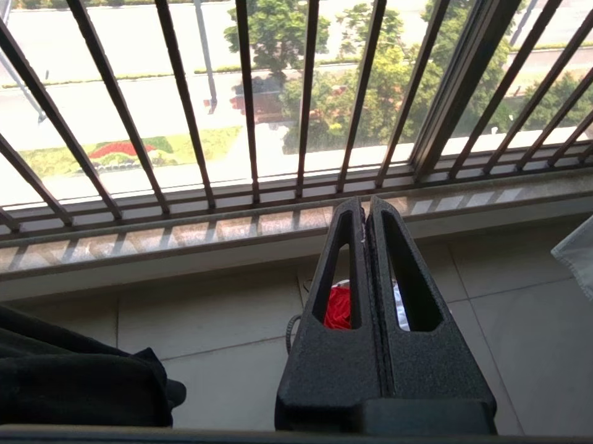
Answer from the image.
how far point (587, 379) from point (401, 201)
Options: 0.9 meters | 0.3 meters | 0.5 meters | 1.7 meters
Answer:
0.9 meters
I'd like the distance from the camera to point (523, 313).
Options: 1.4 meters | 2.2 meters
Answer:
1.4 meters
How far does the camera sit from point (587, 379)?
Options: 1.3 meters | 2.4 meters | 0.4 meters | 0.7 meters
Answer:
1.3 meters
Point (302, 282) is how far from the camera?
Options: 0.3 meters | 1.5 meters | 3.3 meters | 0.7 meters
Answer:
1.5 meters
Say whether point (460, 256) sits closer to the lens than point (170, 227) does.
Options: No | Yes
Answer:
No
Please report the distance between the lens and point (401, 201).
Options: 1.3 meters | 2.0 meters | 0.9 meters
Answer:
1.3 meters
